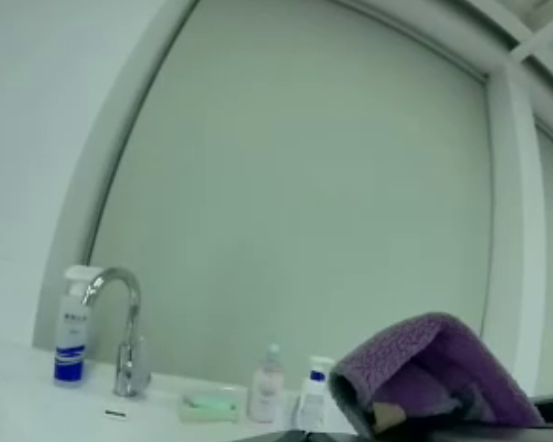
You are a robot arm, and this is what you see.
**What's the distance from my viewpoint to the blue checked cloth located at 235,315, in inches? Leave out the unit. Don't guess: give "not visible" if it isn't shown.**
not visible

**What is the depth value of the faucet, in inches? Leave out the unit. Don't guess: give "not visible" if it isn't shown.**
18.6

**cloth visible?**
yep

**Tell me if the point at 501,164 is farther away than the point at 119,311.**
yep

